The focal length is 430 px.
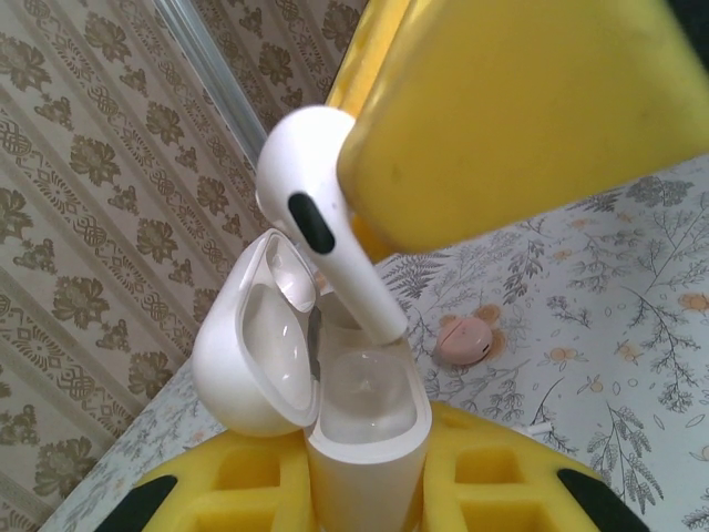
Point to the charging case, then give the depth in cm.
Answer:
(366, 427), 6.7 cm

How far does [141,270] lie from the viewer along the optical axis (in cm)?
62.0

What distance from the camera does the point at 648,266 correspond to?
376 mm

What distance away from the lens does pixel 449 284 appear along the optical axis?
0.492 m

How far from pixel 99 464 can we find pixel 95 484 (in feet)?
0.108

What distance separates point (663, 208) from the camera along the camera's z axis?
1.409 feet

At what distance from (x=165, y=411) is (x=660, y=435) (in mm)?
522

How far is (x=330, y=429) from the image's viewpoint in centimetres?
6.7

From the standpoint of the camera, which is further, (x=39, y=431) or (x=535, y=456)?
(x=39, y=431)

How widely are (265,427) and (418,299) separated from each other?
1.451 feet

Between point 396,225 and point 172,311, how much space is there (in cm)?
66.6

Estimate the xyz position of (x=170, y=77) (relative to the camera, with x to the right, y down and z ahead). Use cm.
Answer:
(-31.4, -31.6, 71.5)

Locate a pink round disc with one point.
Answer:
[464,338]

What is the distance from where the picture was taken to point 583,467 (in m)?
0.062

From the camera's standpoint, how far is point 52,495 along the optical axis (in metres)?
0.487

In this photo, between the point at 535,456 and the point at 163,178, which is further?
the point at 163,178

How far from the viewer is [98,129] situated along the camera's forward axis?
0.599 metres

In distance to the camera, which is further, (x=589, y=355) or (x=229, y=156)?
(x=229, y=156)

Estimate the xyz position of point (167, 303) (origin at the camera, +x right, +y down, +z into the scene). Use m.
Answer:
(-0.286, 0.055, 0.647)
